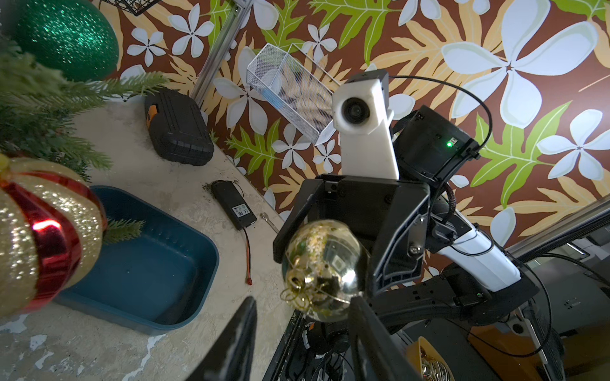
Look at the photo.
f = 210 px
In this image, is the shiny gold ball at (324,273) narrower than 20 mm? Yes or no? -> No.
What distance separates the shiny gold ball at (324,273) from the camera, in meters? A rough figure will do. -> That's 0.11 m.
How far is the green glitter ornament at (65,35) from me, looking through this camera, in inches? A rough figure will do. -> Roughly 6 in.
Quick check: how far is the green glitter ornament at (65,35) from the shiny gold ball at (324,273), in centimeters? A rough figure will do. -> About 22 cm, straight-line.
